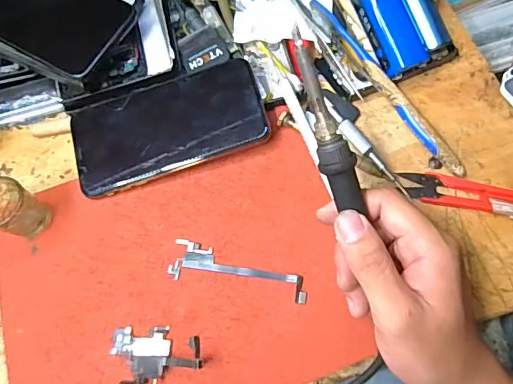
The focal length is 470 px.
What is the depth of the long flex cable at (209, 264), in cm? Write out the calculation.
Edges: (168, 266), (307, 293)
Actual span parallel to the image plane ≈ 10.3 cm
Span in the image = √((307 - 168)² + (293 - 266)²) = 142 px
Distance = focal length · actual span / span in the image = 470 · 10.3 / 142 = 34.1 cm
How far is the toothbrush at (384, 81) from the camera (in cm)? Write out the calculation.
Edges: (312, 2), (461, 175)
Actual span parallel to the image plane ≈ 18.4 cm
Span in the image = √((461 - 312)² + (175 - 2)²) = 228 px
Distance = focal length · actual span / span in the image = 470 · 18.4 / 228 = 37.9 cm
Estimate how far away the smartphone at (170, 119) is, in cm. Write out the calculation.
Edges: (76, 158), (261, 95)
Actual span parallel to the image plane ≈ 15.5 cm
Span in the image = √((261 - 76)² + (158 - 95)²) = 195 px
Distance = focal length · actual span / span in the image = 470 · 15.5 / 195 = 37.4 cm
